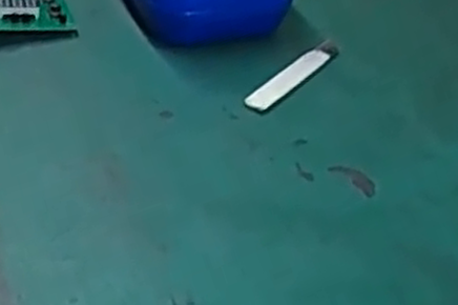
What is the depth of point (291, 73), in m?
0.74
